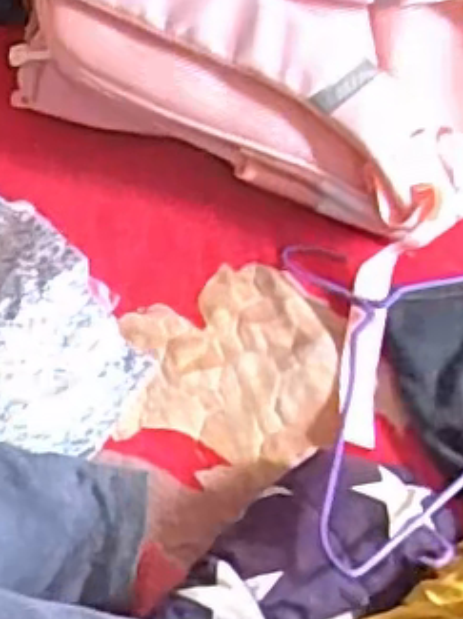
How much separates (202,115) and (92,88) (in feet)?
0.297

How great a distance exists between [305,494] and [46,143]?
38.4 cm

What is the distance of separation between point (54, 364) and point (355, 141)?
0.928 ft

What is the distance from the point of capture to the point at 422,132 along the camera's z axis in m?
0.849

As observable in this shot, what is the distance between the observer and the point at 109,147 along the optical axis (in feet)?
2.929

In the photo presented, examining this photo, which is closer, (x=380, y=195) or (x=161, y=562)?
(x=161, y=562)

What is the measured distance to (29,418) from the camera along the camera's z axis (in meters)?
0.733

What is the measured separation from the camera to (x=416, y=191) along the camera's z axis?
84.3 cm

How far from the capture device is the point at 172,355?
2.673 feet

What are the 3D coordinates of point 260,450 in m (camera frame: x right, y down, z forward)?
(0.019, 0.101, 0.790)

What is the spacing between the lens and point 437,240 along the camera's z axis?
90.3 centimetres

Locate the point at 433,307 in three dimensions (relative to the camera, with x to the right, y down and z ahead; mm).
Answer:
(156, -3, 867)

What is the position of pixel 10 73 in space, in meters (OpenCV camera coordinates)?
(-0.189, -0.202, 0.895)

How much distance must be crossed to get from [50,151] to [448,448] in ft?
1.318

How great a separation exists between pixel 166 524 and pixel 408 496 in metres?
0.161

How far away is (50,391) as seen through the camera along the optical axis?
749 mm

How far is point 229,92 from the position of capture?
82.3 cm

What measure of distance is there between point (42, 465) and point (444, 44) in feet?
1.509

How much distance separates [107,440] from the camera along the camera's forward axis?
763mm
